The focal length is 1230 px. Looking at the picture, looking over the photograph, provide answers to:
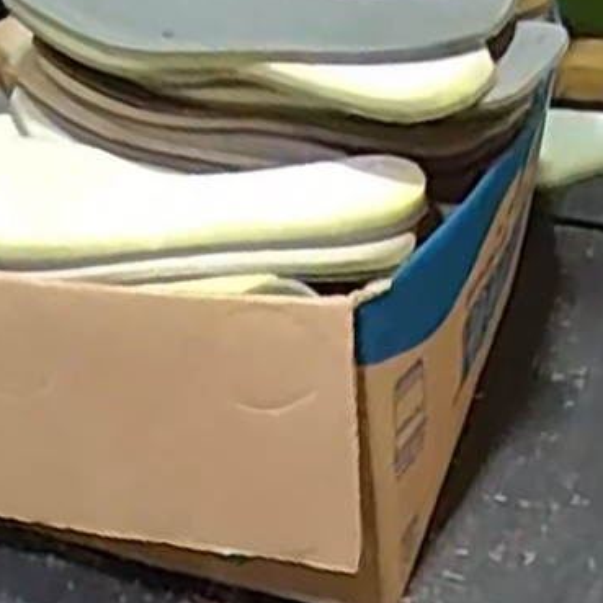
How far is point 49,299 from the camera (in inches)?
18.58

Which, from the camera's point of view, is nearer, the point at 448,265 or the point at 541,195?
the point at 448,265

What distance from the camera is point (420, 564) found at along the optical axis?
567mm

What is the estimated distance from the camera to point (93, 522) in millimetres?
518

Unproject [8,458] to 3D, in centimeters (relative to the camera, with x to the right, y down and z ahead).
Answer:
(-12.4, 6.6, 51.5)

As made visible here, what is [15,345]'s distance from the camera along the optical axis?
1.604ft

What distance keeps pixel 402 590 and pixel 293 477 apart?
11.3 centimetres

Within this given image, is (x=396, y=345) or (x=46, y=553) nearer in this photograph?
(x=396, y=345)

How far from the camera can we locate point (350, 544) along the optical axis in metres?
0.485

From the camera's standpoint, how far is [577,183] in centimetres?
80.4

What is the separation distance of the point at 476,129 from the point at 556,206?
10.86 inches

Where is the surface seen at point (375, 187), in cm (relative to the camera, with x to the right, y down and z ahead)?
(3.1, -4.8, 51.7)

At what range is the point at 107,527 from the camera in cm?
51.7

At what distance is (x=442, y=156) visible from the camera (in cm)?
53.6

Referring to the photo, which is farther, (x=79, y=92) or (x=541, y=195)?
(x=541, y=195)

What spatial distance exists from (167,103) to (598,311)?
278 millimetres

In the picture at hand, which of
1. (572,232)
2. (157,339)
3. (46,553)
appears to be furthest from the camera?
(572,232)

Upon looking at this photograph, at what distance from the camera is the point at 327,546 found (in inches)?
19.09

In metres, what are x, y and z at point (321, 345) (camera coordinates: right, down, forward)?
(0.007, 0.016, 0.438)

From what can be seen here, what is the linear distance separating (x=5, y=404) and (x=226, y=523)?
10.3cm

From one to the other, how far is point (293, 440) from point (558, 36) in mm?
195

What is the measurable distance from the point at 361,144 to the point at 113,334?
0.481 feet

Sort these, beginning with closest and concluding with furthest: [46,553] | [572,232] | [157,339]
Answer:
[157,339]
[46,553]
[572,232]
